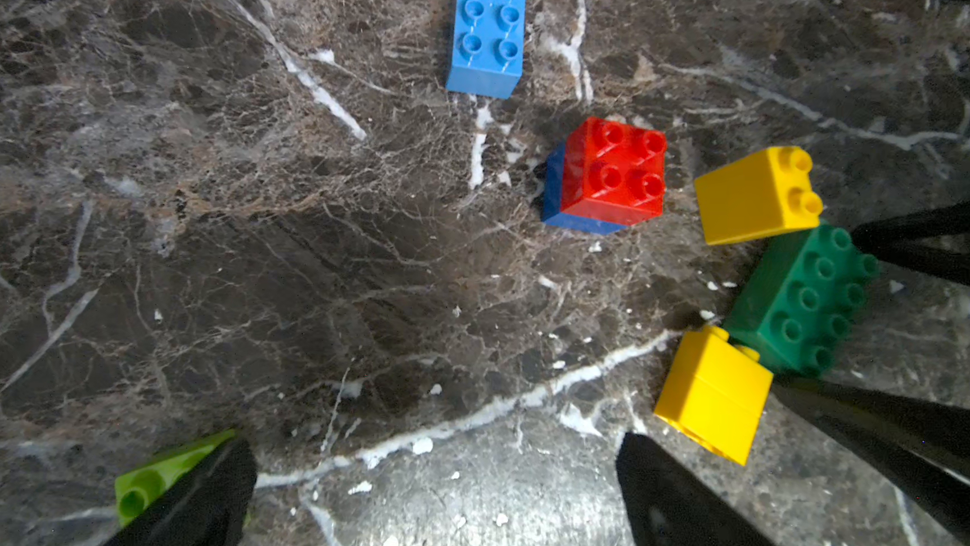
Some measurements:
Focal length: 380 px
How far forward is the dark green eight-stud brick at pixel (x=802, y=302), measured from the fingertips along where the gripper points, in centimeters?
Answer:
7.2
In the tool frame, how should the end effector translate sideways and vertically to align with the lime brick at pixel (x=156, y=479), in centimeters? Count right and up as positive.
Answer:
-8.9, -3.3
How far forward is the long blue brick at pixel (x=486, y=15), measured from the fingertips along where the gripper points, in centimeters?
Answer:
13.1
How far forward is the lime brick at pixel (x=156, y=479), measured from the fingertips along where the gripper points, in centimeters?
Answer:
1.4
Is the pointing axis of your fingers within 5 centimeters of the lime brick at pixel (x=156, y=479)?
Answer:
No.
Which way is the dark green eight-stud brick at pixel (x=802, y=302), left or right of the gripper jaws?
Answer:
right
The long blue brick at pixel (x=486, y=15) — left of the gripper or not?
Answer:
No.
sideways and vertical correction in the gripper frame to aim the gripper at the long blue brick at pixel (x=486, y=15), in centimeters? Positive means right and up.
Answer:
2.5, 9.5
